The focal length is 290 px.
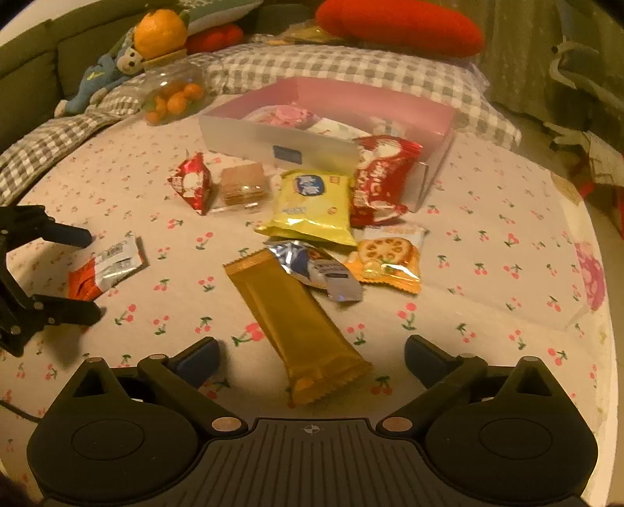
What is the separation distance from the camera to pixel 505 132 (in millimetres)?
327

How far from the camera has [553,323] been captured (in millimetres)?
152

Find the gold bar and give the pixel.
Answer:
(296, 324)

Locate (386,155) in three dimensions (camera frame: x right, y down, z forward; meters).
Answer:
(0.053, -0.081, 0.193)

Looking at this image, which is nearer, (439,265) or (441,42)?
(439,265)

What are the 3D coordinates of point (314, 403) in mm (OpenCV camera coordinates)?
(1, 67, 135)

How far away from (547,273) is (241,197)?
260 millimetres

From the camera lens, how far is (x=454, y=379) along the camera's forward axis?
2.90 inches

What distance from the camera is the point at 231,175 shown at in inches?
9.16

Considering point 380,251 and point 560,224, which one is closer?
point 380,251

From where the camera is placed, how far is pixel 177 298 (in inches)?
6.94

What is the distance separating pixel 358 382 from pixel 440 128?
346mm

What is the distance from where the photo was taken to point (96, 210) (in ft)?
0.862

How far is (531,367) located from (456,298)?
0.347ft

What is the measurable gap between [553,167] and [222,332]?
5.048 ft

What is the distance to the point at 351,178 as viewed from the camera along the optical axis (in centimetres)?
23.6

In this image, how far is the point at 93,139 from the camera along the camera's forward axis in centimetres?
39.2
